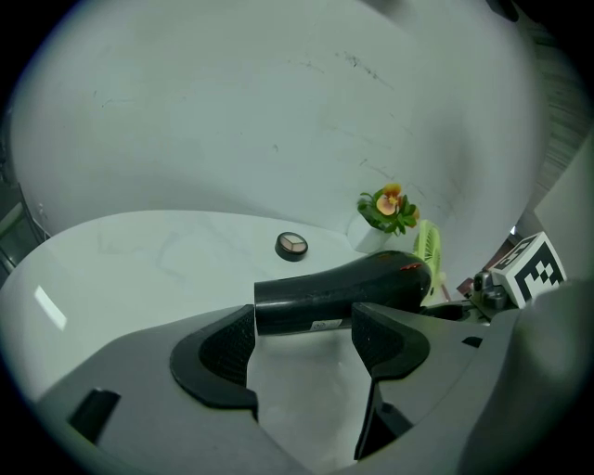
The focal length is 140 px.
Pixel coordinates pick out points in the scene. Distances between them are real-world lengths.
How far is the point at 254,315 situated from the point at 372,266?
9.9 centimetres

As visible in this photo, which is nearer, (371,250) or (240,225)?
(240,225)

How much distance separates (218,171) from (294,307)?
0.243 metres

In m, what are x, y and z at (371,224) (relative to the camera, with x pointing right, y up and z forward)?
(0.133, 0.023, 0.245)

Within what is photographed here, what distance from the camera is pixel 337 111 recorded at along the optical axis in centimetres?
17.2

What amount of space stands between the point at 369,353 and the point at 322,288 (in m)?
0.052

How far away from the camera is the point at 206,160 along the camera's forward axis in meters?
0.194

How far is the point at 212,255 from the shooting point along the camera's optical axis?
159 millimetres

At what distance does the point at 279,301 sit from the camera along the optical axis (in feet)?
0.291

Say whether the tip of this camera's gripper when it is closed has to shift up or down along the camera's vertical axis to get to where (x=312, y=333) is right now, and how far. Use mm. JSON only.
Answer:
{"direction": "down", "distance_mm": 48}

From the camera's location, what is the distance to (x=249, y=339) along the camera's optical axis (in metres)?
0.073

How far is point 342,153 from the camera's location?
0.214 meters

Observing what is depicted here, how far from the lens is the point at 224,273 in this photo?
0.148 meters

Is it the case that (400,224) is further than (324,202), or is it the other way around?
(324,202)

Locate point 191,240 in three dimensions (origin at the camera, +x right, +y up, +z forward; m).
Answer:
(-0.146, -0.005, 0.161)

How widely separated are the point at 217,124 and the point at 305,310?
0.889 ft

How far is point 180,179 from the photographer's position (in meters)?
0.202

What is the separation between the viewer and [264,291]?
0.092 meters

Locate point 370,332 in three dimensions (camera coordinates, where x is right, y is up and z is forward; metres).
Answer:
(0.038, -0.052, 0.063)

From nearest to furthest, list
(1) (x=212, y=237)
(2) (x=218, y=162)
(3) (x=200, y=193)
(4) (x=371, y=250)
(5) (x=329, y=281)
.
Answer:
(5) (x=329, y=281) < (1) (x=212, y=237) < (2) (x=218, y=162) < (3) (x=200, y=193) < (4) (x=371, y=250)

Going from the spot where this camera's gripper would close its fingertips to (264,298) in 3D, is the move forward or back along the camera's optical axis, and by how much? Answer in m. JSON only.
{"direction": "back", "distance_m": 0.022}

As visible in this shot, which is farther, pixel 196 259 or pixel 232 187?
pixel 232 187

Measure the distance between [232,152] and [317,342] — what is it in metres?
0.286

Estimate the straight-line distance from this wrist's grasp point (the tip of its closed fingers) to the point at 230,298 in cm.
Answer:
8.3

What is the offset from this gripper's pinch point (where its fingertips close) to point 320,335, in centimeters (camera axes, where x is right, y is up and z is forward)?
(1.4, -5.2, 2.2)

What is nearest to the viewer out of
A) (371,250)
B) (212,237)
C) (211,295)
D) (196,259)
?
(211,295)

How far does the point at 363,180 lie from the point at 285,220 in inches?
6.78
